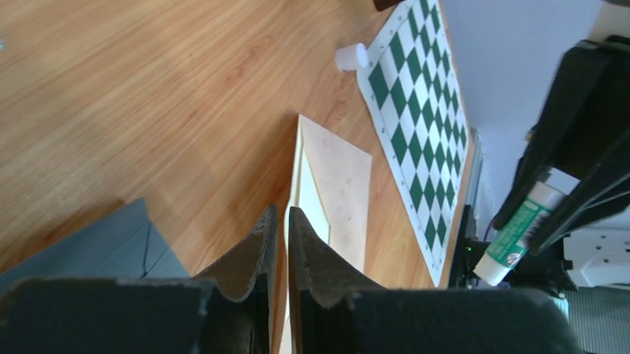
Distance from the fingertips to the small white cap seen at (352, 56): 17.9 centimeters.
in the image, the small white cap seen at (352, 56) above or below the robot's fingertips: Above.
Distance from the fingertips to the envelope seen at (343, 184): 15.2 centimeters.
